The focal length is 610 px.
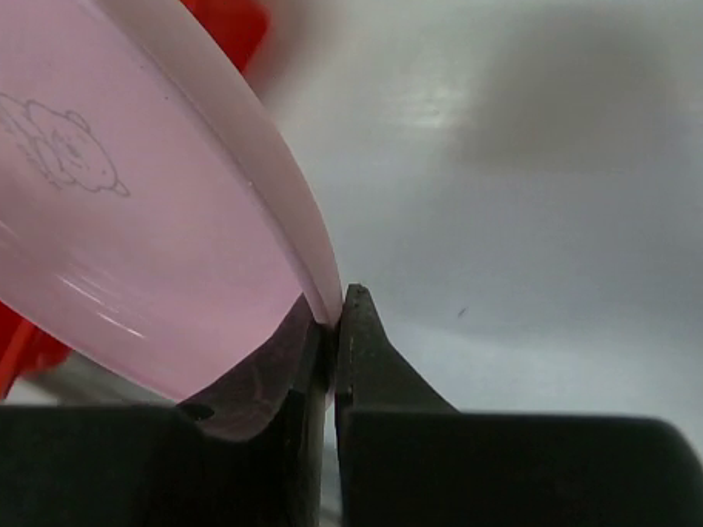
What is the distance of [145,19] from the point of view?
8.6 cm

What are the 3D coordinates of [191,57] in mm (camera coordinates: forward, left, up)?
(91, 25, 32)

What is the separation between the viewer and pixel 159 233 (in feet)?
0.569

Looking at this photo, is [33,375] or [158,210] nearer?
[158,210]

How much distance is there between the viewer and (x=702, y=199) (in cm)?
25.0

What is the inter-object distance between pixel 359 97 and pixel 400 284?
0.109m

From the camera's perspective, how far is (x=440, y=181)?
1.053 ft

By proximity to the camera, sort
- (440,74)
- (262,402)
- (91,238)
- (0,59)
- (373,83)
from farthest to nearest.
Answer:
(373,83) > (440,74) > (91,238) > (0,59) > (262,402)

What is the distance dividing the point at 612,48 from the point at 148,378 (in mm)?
237

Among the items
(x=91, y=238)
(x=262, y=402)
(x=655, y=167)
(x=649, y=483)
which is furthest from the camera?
(x=655, y=167)

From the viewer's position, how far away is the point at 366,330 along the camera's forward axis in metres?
0.109

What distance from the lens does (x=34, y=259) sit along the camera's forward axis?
0.725ft

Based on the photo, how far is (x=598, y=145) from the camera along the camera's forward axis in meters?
0.270

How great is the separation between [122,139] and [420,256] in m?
0.216

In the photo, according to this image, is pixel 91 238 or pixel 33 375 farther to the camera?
pixel 33 375

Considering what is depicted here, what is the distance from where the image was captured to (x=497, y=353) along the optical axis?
320 millimetres

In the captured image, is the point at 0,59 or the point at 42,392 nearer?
the point at 0,59

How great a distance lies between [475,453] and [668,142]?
0.263 meters

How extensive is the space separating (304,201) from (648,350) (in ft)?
0.735

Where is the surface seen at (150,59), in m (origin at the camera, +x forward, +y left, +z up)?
(0.084, 0.028, 0.029)

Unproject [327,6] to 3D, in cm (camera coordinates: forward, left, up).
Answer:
(34.4, 1.4, 15.0)

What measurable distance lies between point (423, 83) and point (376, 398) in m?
0.264

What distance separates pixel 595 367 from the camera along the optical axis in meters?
0.290
